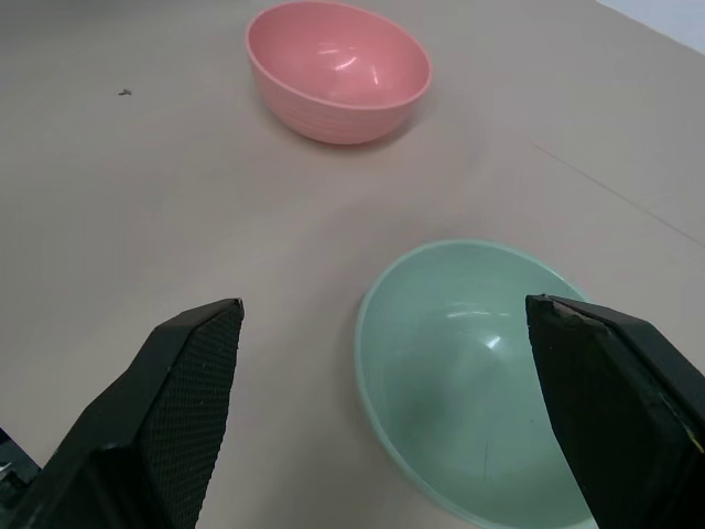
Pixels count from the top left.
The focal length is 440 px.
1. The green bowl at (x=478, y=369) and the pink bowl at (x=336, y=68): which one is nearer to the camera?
the green bowl
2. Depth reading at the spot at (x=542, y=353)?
9.1 centimeters
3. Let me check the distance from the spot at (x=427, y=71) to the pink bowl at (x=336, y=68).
8.0 centimeters
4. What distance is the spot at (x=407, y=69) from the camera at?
34.3 centimeters
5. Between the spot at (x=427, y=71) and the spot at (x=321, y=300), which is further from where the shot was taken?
the spot at (x=427, y=71)
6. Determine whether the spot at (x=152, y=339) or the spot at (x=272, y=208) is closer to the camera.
the spot at (x=152, y=339)
